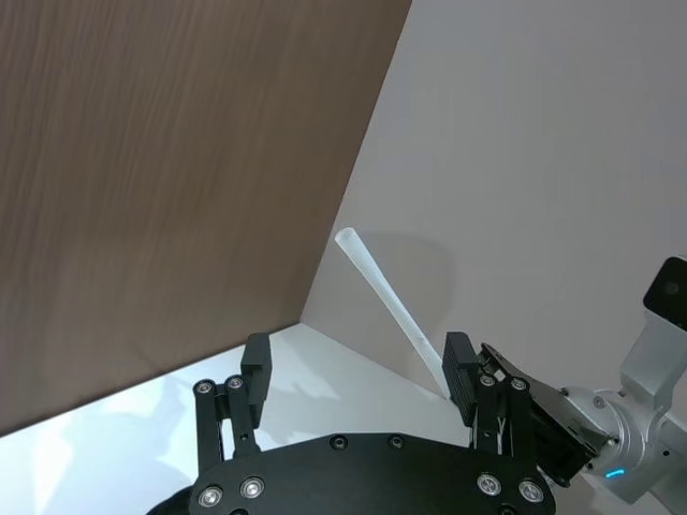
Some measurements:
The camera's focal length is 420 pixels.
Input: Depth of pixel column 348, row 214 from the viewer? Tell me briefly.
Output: The depth is 812 mm.
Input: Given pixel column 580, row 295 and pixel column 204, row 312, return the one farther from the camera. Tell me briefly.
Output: The farther one is pixel column 580, row 295.
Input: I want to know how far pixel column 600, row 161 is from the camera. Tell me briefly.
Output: Around 625 mm.
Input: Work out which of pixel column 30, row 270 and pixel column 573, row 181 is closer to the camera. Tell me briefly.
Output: The nearer one is pixel column 30, row 270.
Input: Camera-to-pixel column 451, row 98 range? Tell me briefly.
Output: It's 699 mm away.
